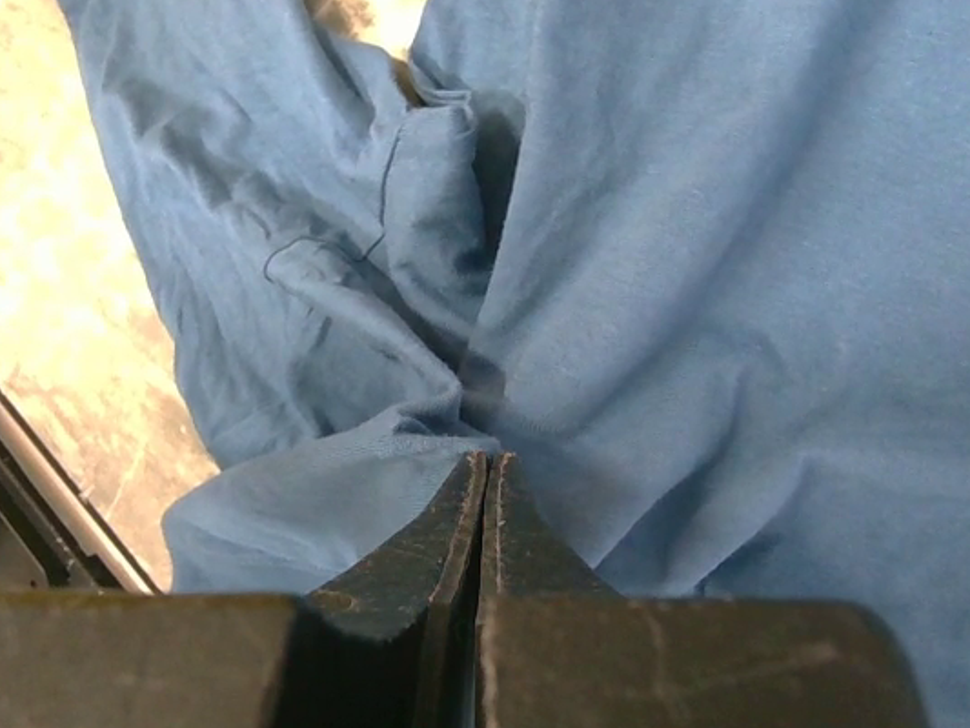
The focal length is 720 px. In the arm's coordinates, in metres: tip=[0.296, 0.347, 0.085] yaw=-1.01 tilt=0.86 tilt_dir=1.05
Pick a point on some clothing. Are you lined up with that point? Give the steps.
Clothing: pixel (712, 237)
Where the gripper would land if it went straight down: (577, 434)
Gap right in the image: about 0.033 m
Gap up in the image: about 0.049 m
Image right, in the arm's axes = (cos(yaw), sin(yaw)) = (cos(-1.01), sin(-1.01)) = (0.532, -0.847)
Image up, in the arm's axes = (-sin(yaw), cos(yaw)) = (0.847, 0.532)
Move = gap right * image right + gap up * image up = 0.033 * (0.532, -0.847) + 0.049 * (0.847, 0.532) = (0.059, -0.002) m
Goal = tip + move = (0.296, 0.347) + (0.059, -0.002) = (0.355, 0.345) m
Length of the move = sqrt(0.059^2 + (-0.002)^2) = 0.059 m
Lined up (within 0.02 m)? 0.059 >= 0.02, so no
